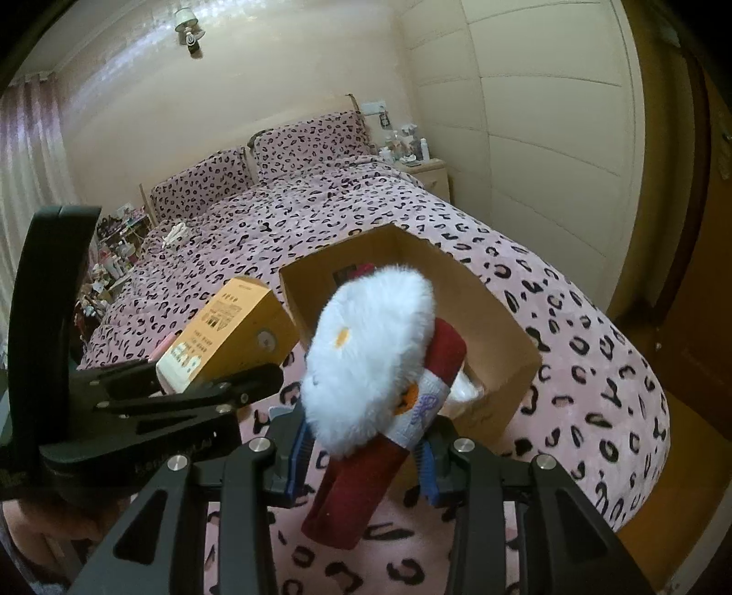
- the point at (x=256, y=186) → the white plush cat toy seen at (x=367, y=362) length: 168.2 centimeters
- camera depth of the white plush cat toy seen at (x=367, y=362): 7.9 centimeters
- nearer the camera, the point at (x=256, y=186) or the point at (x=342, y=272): The point at (x=342, y=272)
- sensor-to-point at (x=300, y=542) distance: 22.4 centimeters
